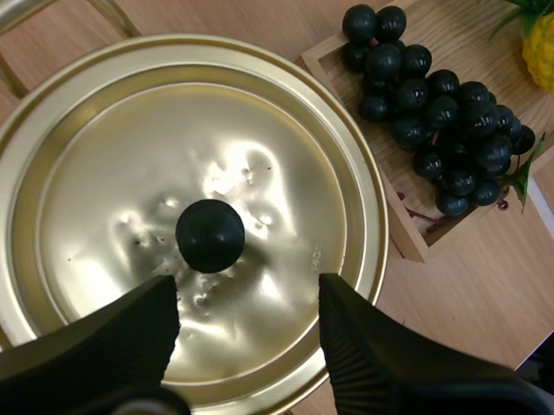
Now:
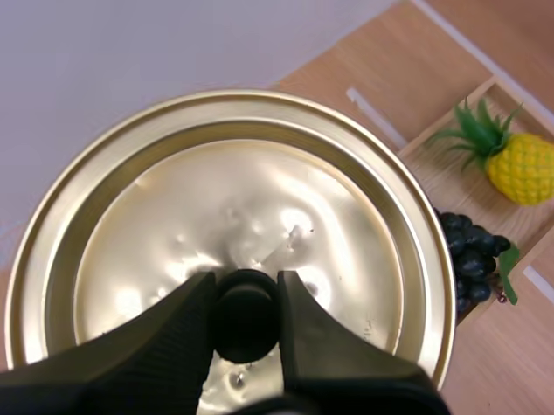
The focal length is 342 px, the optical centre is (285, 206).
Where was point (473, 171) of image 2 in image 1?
[504, 40]
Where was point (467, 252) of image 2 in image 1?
[496, 138]
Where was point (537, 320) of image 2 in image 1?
[522, 234]
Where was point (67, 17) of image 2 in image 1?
out of view
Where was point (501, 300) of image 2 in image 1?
[501, 206]
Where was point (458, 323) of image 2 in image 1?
[447, 231]
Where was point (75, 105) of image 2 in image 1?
out of view
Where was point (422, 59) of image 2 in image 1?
out of view
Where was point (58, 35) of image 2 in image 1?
out of view
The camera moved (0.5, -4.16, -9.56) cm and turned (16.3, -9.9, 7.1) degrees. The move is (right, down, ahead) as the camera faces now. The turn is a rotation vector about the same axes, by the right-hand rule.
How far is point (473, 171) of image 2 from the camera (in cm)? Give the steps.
In image 1: (504, 40)
Lens distortion: small
Without the rotation = (504, 40) rotated by (-16.3, 9.9, -7.1) degrees = (550, 106)
Disparity in x = 550 − 473 = 77 px
Pixels from centre = 550 − 285 = 265 px
Depth = (focal length × move right − pixels from centre × move ahead) ÷ disparity = (342 × 0.5 − 265 × (-9.56)) ÷ 77 = (171 − (-2533.4)) ÷ 77 = 2704.4 ÷ 77 = 35.1 cm
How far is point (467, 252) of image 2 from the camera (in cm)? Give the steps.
In image 1: (496, 138)
Lens distortion: small
Without the rotation = (496, 138) rotated by (-16.3, 9.9, -7.1) degrees = (575, 202)
Disparity in x = 575 − 467 = 108 px
Pixels from centre = 575 − 285 = 290 px
Depth = (focal length × move right − pixels from centre × move ahead) ÷ disparity = (342 × 0.5 − 290 × (-9.56)) ÷ 108 = (171 − (-2772.4)) ÷ 108 = 2943.4 ÷ 108 = 27.3 cm
